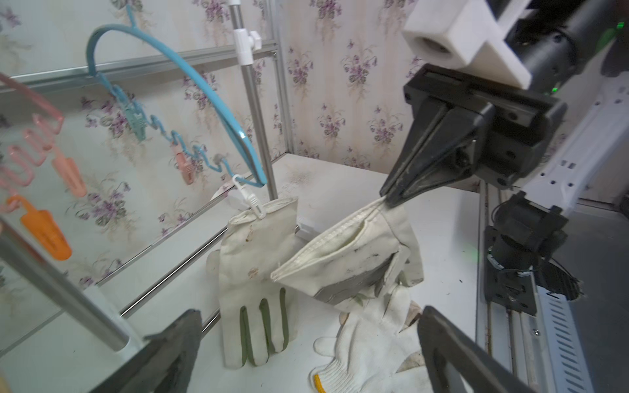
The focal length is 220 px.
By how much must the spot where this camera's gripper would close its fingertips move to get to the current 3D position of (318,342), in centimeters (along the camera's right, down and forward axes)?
(1.2, 18.1, 27.1)

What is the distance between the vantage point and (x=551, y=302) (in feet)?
1.267

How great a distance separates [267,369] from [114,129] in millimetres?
581

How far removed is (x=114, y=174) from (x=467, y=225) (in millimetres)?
871

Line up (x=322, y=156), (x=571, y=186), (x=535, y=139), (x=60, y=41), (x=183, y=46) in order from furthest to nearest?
(x=322, y=156) > (x=183, y=46) > (x=60, y=41) > (x=571, y=186) > (x=535, y=139)

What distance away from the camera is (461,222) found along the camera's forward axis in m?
0.561

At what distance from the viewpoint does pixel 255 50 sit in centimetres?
40.3

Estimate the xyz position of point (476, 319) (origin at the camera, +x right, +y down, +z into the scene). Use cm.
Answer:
(28.6, 20.3, 37.9)

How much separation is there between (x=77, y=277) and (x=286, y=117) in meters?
0.791

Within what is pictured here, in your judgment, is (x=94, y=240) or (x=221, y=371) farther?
(x=94, y=240)

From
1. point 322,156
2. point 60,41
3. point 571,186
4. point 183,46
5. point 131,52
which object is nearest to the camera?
point 571,186

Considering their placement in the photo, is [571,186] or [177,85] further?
[177,85]

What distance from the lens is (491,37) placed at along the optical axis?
4.47 inches

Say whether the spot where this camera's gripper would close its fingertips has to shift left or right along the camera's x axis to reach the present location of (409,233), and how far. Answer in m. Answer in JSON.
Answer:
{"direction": "right", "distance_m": 0.088}

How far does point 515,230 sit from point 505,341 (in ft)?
0.574

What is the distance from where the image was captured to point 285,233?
36.7 cm

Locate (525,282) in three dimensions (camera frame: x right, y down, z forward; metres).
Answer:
(0.399, 0.154, 0.409)

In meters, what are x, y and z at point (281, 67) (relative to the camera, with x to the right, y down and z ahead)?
(-0.113, -0.459, 0.855)

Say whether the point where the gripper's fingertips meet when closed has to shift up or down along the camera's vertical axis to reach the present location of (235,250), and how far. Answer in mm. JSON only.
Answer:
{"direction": "down", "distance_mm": 29}

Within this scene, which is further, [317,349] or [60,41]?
[60,41]

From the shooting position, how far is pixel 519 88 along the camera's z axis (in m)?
0.147

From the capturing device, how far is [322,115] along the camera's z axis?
0.884 meters

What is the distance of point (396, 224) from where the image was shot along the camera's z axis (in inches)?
7.38

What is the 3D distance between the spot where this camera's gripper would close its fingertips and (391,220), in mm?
115

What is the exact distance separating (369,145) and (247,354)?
718 mm

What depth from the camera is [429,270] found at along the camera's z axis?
46.0cm

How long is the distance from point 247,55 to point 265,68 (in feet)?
1.580
